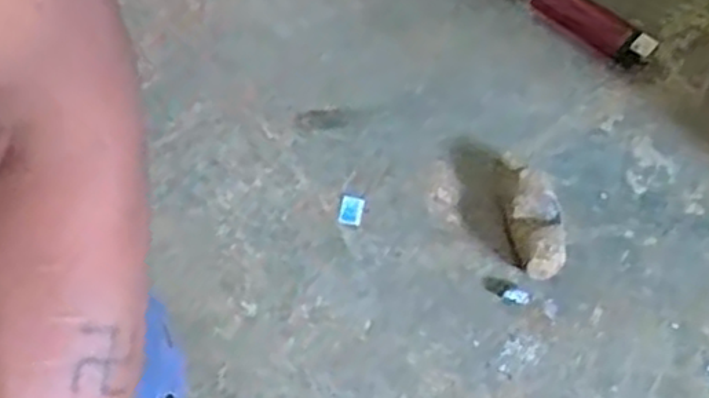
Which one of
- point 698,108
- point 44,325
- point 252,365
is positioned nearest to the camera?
point 44,325

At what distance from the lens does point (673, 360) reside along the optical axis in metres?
0.450

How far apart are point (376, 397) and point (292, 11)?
0.245 metres

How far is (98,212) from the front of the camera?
0.963ft

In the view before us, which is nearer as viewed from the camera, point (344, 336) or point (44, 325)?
point (44, 325)

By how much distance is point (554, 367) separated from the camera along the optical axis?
45.1cm

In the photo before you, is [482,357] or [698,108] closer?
[482,357]

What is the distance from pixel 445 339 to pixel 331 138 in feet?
0.445

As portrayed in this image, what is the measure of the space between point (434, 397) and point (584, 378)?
0.257 feet

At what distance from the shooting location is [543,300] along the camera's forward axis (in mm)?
463

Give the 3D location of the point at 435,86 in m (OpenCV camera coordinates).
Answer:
(0.048, -0.067, 0.516)

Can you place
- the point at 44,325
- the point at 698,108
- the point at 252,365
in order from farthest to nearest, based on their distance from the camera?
1. the point at 698,108
2. the point at 252,365
3. the point at 44,325

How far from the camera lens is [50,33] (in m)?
0.264

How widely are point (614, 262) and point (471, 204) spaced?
84 mm

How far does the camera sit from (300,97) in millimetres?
520

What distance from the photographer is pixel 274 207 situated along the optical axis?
0.493 metres

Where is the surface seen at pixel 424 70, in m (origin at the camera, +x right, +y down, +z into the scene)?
(0.042, -0.076, 0.521)

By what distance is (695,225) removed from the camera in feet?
1.579

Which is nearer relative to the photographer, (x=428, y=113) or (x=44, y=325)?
(x=44, y=325)

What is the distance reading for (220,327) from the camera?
0.465 metres

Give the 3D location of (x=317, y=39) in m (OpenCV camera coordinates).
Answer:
(-0.023, -0.098, 0.536)

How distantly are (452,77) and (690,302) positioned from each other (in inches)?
7.28

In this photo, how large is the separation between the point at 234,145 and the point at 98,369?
0.227m
